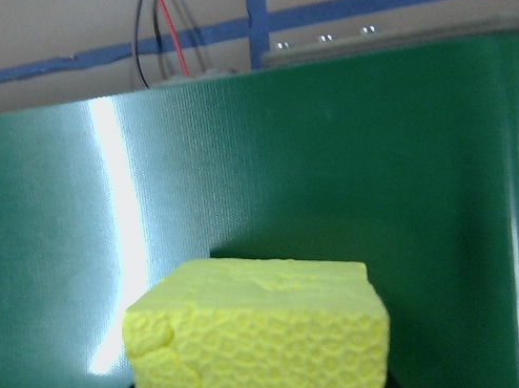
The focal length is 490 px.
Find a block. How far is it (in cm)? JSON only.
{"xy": [261, 352], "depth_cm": 11.5}
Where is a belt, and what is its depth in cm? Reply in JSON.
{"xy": [9, 255], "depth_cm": 20.5}
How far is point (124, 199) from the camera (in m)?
0.188
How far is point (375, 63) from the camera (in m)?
0.155
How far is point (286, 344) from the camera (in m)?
0.114
